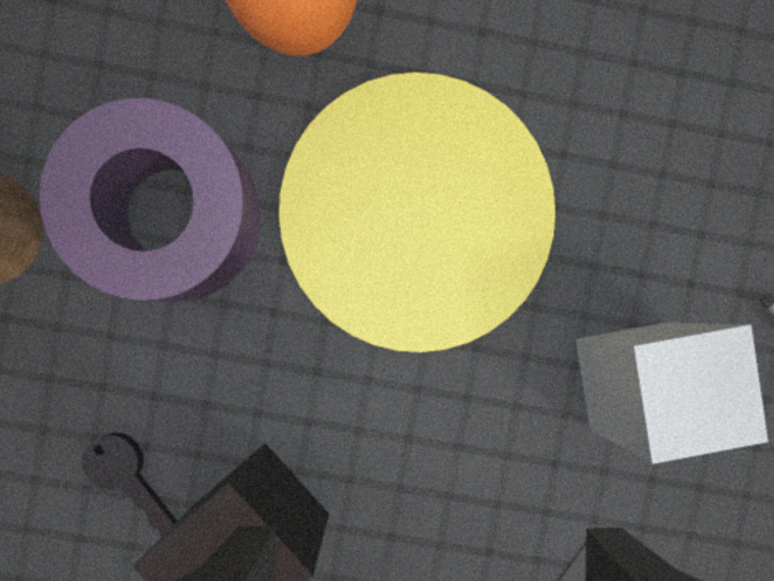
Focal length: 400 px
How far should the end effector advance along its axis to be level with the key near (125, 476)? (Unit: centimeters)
About 4.2 cm, forward only.
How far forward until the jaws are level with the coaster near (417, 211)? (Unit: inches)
1.7 in ahead.
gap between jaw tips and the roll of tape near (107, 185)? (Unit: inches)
It measures 5.9 in.
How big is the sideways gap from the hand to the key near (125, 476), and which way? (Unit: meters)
That's 0.105 m to the left.
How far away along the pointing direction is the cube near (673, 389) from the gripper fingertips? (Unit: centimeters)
Roughly 1.6 cm ahead of the tips.
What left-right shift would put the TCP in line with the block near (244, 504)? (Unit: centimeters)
My estimate is 5.1 cm to the left.
